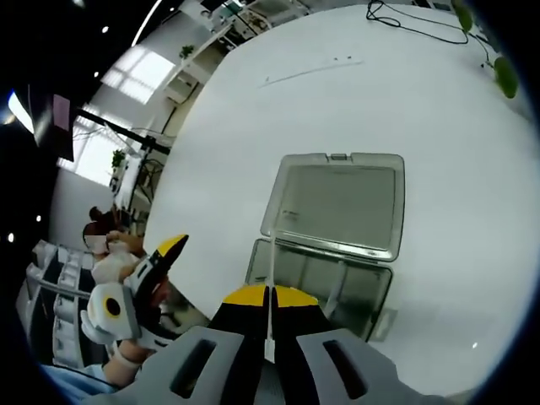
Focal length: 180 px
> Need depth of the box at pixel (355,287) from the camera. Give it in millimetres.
Approx. 176 millimetres
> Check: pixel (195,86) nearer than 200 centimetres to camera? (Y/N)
N
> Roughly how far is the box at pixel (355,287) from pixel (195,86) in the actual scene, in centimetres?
Approx. 500.4 centimetres
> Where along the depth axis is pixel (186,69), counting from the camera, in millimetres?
Approx. 2486 millimetres
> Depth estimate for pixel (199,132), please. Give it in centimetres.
Approx. 53.0 centimetres
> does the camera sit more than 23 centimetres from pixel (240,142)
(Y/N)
Y
